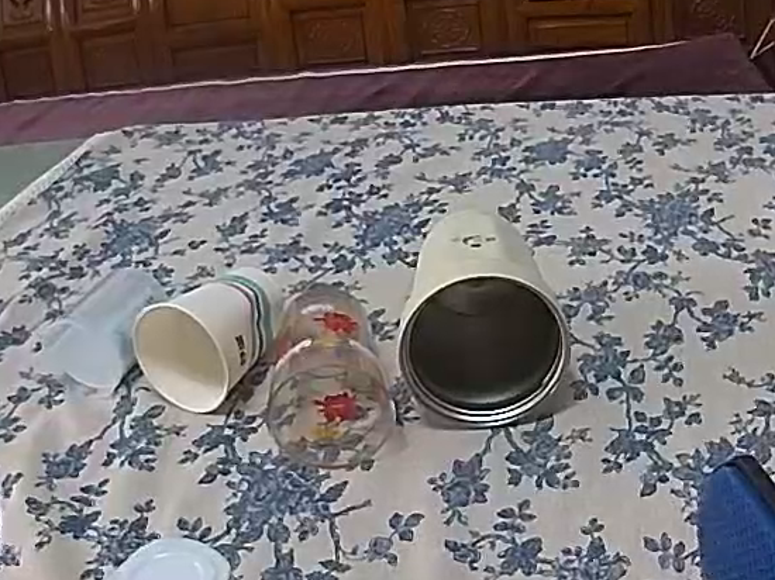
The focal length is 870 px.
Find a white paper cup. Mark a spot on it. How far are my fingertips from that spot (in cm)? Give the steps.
Where the fingertips would meet: pixel (355, 460), depth ≈ 12.9 cm
White paper cup: pixel (199, 342), depth ≈ 52.1 cm
Ahead = object depth - fingertip depth = 52.1 - 12.9 = 39.2 cm
Right of the fingertips ≈ -9.2 cm
Down from the fingertips ≈ 3.7 cm
Distance = √(ahead² + right² + down²) = √(39.2² + (-9.2)² + 3.7²) = 40.4 cm
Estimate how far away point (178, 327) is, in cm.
52.1
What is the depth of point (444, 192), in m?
0.776
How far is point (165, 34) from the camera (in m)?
1.753
